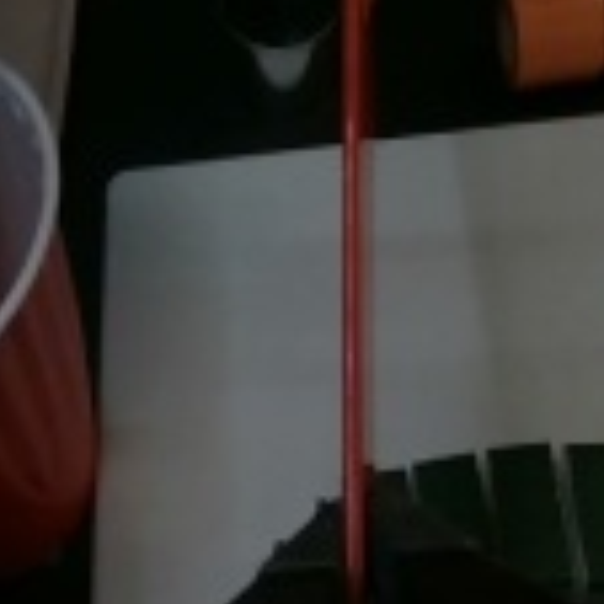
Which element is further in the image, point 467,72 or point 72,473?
point 467,72

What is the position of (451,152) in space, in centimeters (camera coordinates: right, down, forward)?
(6.1, -4.5, 33.6)

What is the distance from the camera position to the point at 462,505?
0.225 metres

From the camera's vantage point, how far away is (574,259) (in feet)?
0.998

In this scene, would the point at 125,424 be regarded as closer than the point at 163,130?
Yes

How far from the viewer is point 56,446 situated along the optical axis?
0.240 m

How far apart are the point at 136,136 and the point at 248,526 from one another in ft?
0.499

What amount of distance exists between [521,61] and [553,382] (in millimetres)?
112

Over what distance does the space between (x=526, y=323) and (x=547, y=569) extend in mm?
93

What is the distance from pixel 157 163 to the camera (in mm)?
349

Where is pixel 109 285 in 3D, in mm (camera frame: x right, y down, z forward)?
(-73, -4, 319)

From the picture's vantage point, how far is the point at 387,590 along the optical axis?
111mm

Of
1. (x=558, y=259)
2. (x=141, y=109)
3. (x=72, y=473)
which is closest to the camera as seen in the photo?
(x=72, y=473)

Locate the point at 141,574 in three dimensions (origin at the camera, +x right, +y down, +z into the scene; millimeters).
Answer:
(-50, 65, 258)

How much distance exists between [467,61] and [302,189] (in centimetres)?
9.0

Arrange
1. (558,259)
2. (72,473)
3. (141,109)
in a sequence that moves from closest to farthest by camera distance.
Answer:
(72,473), (558,259), (141,109)

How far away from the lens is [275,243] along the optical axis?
1.052ft

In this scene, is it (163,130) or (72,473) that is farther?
(163,130)

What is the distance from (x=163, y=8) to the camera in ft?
1.313

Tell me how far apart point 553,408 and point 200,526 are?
4.76 inches

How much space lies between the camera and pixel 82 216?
13.33 inches

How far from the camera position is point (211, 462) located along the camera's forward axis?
0.904 ft

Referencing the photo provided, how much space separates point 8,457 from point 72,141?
0.526 ft
